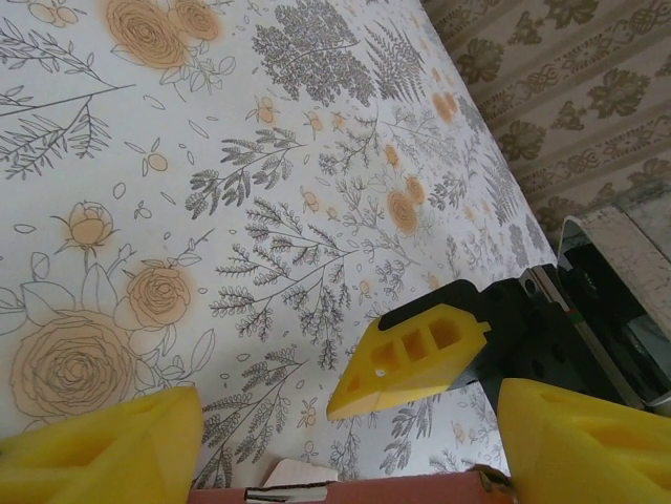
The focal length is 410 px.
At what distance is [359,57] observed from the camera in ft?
1.254

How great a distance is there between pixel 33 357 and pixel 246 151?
14.8 centimetres

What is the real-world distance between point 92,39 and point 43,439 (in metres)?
0.192

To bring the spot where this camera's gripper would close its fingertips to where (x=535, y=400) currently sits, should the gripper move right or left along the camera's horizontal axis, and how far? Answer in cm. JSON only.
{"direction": "right", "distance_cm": 3.6}

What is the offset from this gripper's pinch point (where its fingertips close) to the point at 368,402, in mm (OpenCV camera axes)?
(9, 22, 60)

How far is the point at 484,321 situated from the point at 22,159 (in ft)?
0.607

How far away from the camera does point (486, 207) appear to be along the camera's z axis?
0.498 meters

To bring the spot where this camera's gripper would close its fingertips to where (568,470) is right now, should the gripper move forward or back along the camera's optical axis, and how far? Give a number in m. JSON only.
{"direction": "back", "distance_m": 0.028}

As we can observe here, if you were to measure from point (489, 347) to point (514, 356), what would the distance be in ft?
0.070

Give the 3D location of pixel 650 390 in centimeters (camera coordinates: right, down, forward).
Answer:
(10.0, 4.4, 12.9)

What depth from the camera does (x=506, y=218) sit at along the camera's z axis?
536mm

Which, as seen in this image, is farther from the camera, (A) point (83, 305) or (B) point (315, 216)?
(B) point (315, 216)

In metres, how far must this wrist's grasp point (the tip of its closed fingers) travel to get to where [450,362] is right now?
0.070

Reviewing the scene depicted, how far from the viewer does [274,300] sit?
219mm

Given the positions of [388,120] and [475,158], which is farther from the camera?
[475,158]

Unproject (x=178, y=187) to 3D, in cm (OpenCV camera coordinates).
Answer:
(-7.8, -3.2, 19.9)

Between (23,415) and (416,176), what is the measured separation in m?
0.334

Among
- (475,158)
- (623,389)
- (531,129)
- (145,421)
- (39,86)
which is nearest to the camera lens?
(145,421)

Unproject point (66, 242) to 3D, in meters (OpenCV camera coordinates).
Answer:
(-0.105, -0.004, 0.156)

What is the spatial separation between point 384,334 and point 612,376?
0.078 metres

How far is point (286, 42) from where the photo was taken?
304 mm

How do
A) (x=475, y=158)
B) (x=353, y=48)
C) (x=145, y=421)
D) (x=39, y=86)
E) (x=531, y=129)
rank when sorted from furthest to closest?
(x=531, y=129) > (x=475, y=158) > (x=353, y=48) > (x=39, y=86) > (x=145, y=421)

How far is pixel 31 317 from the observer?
141 mm

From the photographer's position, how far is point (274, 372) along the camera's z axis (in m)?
0.204

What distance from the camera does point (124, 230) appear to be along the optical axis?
0.569 ft

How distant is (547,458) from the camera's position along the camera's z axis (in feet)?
0.235

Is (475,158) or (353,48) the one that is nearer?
(353,48)
